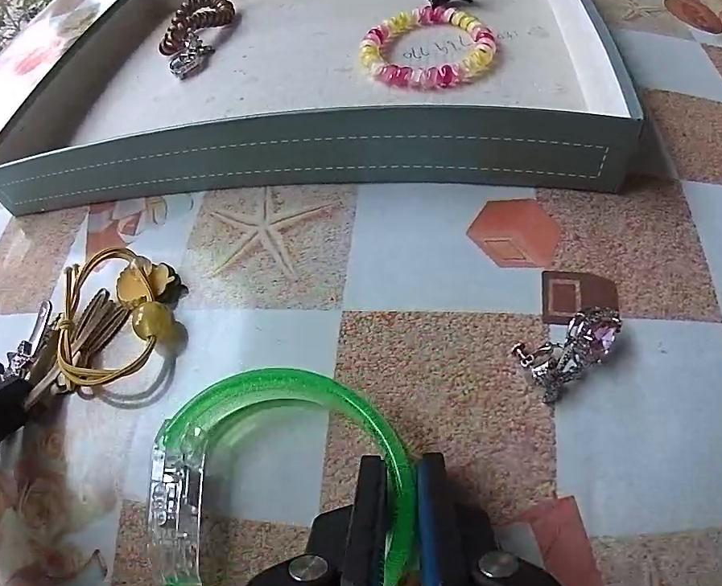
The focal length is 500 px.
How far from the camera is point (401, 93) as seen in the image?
20.4 cm

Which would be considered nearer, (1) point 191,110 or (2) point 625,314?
(2) point 625,314

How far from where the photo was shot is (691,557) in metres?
0.098

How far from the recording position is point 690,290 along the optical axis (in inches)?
5.54

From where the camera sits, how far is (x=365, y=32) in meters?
0.240

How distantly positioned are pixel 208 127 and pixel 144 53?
0.597 feet

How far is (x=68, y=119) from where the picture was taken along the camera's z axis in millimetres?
247

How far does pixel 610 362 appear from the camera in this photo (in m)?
0.133

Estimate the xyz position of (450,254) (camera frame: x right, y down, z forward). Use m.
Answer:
(0.029, -0.013, 0.160)

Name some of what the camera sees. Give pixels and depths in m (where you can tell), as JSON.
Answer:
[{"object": "green bangle", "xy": [266, 389]}, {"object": "silver-pink brooch", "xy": [571, 349], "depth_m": 0.128}]

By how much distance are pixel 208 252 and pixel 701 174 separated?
200mm

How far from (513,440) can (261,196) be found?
127mm

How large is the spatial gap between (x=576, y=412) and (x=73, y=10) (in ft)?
1.762

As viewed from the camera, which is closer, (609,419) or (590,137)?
(609,419)

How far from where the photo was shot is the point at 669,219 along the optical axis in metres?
0.157

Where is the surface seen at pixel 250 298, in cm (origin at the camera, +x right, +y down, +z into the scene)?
(-3.7, 0.1, 16.2)

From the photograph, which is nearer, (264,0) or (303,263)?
(303,263)

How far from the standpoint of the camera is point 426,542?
0.266 feet
